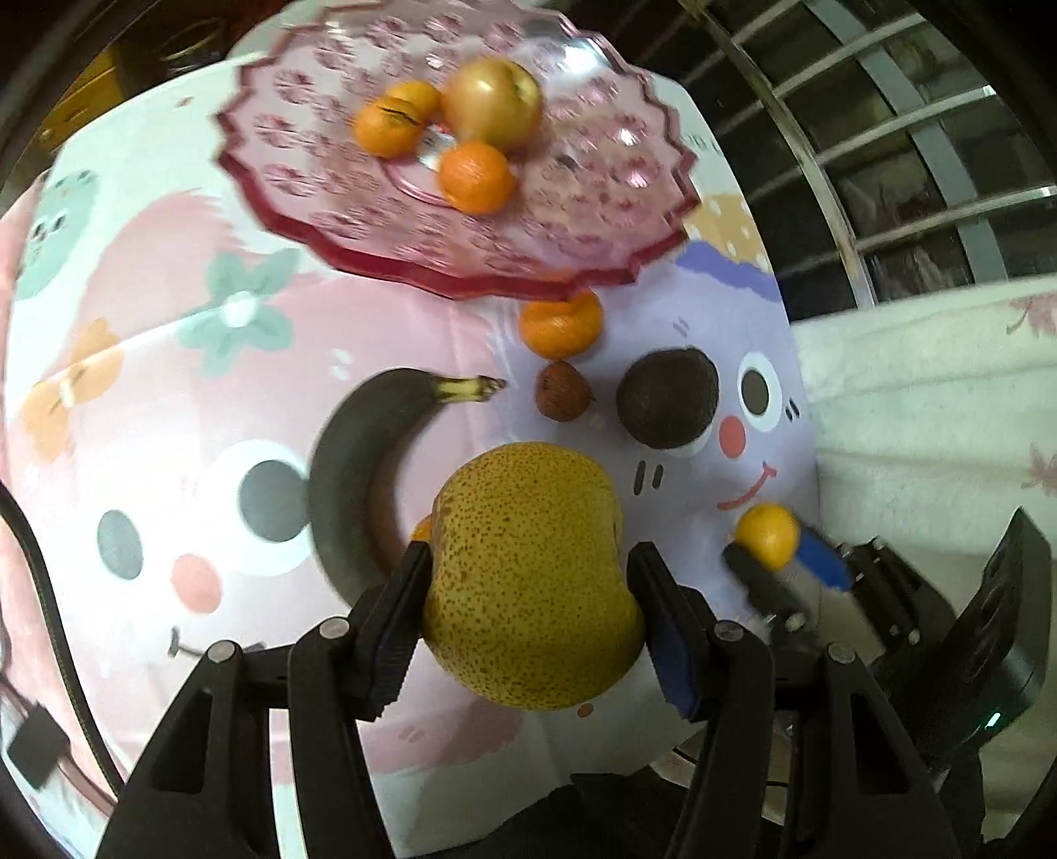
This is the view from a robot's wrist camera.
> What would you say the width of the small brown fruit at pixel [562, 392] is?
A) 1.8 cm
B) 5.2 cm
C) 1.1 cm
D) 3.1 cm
D
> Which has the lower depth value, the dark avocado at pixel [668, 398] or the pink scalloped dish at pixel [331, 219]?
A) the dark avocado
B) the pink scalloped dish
B
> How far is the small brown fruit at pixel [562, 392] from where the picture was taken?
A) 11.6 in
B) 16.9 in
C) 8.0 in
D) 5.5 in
C
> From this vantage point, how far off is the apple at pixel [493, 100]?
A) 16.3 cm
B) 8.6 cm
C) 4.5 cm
A
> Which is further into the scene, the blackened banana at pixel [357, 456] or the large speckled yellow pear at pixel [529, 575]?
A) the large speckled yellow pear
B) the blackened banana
B
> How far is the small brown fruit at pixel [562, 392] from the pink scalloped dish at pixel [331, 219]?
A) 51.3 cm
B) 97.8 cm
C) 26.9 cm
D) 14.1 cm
D
